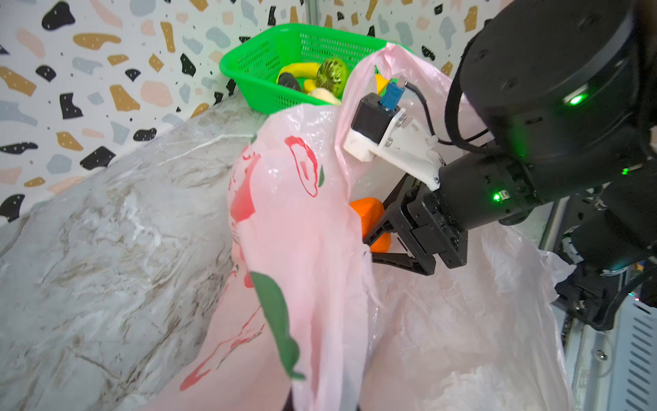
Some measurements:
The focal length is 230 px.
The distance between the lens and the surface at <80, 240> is 36 cm.
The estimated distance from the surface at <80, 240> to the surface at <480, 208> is 54 cm.
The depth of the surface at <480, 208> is 18 cm.
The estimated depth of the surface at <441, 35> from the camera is 54 cm.
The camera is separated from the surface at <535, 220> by 36 cm.
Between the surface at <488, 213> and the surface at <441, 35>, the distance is 55 cm.
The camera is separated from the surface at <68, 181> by 45 cm.
